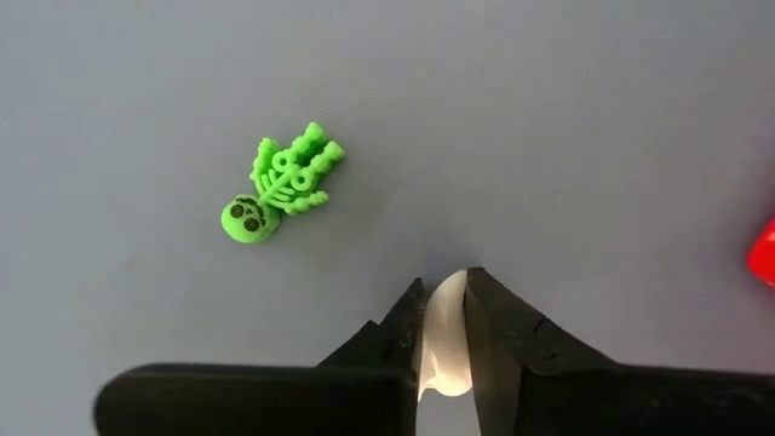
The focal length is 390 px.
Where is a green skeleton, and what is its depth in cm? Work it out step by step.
Pixel: (288, 170)
Opposite edges: (254, 242), (319, 125)
Size in the image = √((319 − 254)² + (242 − 125)²) = 134 px
Physical size ≈ 3.2 cm
Depth = focal length × physical size ÷ size in the image = 390 × 3.2 ÷ 134 = 9.3 cm
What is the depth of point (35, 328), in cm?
10.5
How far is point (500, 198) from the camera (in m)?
0.104
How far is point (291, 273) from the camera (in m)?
0.105
